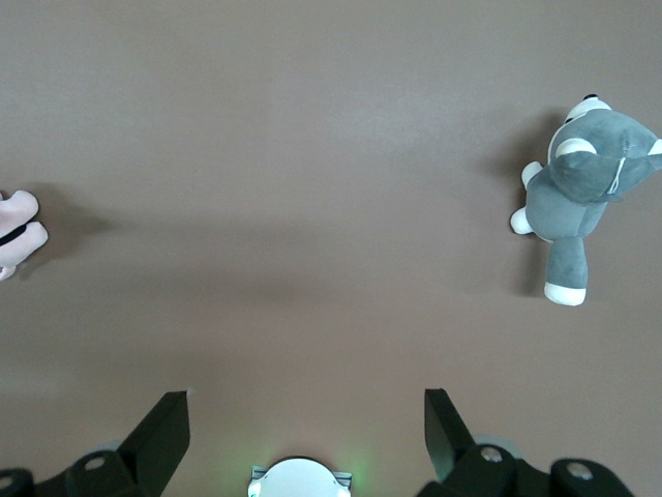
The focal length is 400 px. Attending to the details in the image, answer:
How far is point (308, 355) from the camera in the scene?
690 millimetres

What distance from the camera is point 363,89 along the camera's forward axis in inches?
23.49

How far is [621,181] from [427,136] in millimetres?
259

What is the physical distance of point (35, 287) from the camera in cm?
66.9

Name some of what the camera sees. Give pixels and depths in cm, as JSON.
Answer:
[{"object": "table", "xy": [308, 410], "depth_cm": 71.2}]

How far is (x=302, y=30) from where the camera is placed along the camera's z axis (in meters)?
0.58

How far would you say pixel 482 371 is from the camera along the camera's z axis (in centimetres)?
69.3

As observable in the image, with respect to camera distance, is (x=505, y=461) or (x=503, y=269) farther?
(x=503, y=269)

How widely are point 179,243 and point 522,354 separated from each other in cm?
60.8

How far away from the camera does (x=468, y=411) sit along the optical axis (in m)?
0.71

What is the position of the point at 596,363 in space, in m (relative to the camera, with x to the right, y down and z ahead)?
(0.455, 0.197, 0.686)

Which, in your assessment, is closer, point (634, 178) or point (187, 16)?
point (634, 178)

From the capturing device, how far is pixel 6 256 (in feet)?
1.95

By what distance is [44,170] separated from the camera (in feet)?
2.06

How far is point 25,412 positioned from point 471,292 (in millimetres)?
821

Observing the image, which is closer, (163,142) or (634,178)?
(634,178)

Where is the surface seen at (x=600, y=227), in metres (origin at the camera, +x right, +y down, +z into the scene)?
(0.428, -0.037, 0.637)

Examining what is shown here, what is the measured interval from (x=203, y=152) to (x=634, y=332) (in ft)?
2.53
